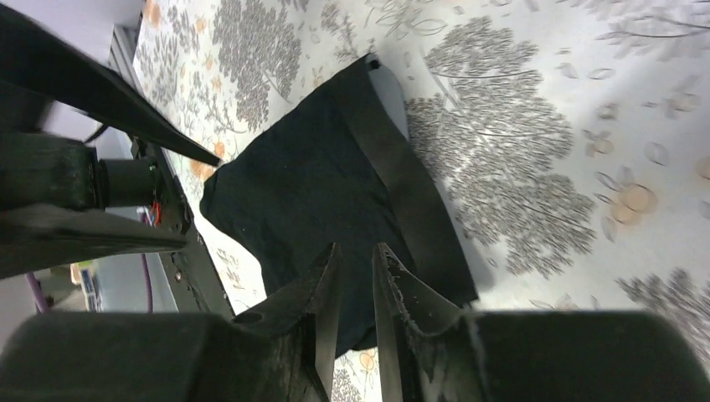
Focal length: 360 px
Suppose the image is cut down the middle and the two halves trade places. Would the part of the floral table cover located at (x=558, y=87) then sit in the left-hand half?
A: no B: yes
B
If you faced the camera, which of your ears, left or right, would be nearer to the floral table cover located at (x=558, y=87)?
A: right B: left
B
